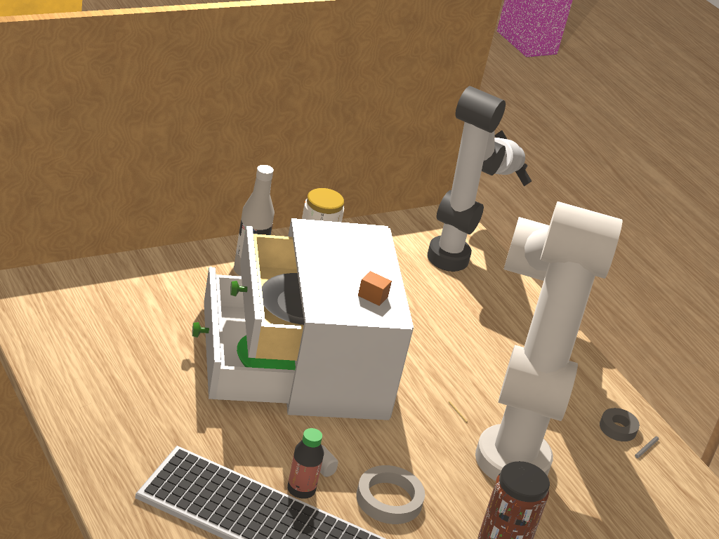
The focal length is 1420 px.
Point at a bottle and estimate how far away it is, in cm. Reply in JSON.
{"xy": [306, 464], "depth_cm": 223.0}
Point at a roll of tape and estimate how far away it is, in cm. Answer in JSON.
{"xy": [387, 510], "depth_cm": 225.1}
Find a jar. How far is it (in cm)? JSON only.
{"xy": [516, 502], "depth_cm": 215.7}
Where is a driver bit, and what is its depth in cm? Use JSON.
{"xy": [647, 447], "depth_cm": 251.6}
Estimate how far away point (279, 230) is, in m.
2.88
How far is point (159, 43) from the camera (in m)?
2.54
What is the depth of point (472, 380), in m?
2.59
